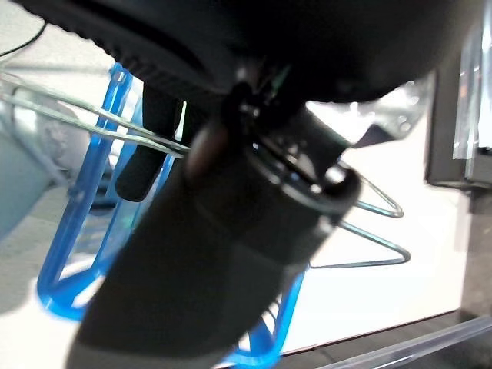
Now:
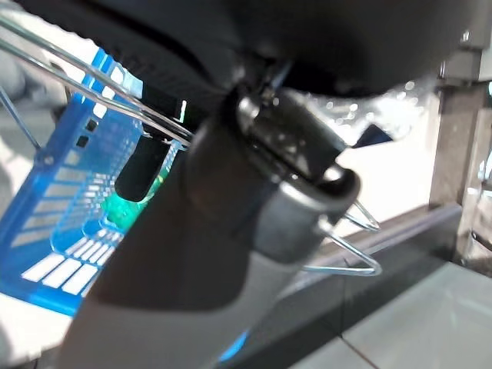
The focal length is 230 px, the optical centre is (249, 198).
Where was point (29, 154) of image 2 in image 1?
[51, 209]
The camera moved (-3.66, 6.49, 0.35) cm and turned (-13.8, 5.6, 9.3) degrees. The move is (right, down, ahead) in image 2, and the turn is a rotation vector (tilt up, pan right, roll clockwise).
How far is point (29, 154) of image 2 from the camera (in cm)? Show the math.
Match in image 1: (51, 209)
Lens distortion: small
Without the rotation = (51, 209) rotated by (13.8, -5.6, -9.3) degrees = (8, 189)
Parallax in y = 189 - 154 = 35 px
Pixels from centre = 189 - 198 = -9 px
Depth = (focal length * move down - pixels from centre * move ahead) / parallax = (230 * 6.49 - (-9) * 0.35) / 35 = (1492.7 - (-3.15)) / 35 = 1495.85 / 35 = 42.7 cm
